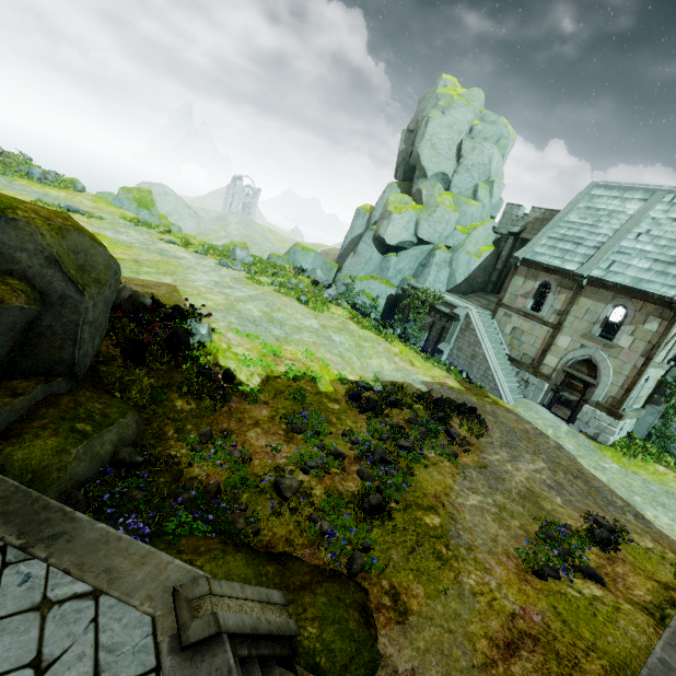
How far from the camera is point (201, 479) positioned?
7.73 meters

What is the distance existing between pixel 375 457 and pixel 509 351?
15.4m

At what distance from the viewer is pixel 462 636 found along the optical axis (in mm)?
6295

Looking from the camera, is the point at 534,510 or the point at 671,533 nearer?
the point at 534,510

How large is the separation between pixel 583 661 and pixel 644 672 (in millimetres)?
890

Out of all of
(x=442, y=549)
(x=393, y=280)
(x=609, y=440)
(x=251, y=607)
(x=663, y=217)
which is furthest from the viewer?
(x=393, y=280)

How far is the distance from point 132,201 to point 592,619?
127 feet

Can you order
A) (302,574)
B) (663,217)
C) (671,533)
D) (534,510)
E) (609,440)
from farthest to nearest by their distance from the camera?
(663,217), (609,440), (671,533), (534,510), (302,574)

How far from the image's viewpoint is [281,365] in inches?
508

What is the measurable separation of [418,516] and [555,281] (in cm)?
1715

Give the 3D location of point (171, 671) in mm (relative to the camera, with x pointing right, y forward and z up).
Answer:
(-1812, 3805, -3628)

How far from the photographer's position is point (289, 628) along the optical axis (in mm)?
5236

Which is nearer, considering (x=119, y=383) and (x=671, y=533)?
(x=119, y=383)

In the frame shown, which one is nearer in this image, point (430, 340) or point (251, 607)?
point (251, 607)

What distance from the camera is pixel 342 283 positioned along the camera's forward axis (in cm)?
2850

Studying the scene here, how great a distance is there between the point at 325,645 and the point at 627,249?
879 inches

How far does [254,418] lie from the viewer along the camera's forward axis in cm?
1041

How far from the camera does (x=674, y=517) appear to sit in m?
12.9

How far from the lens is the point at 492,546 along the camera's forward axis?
28.3 feet

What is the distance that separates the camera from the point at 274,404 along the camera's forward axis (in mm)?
11391

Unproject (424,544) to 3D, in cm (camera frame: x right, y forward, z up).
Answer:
(202, 803, -477)

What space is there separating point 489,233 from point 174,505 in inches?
1124

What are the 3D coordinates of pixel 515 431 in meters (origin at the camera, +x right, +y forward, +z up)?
(8.10, 15.80, -4.26)
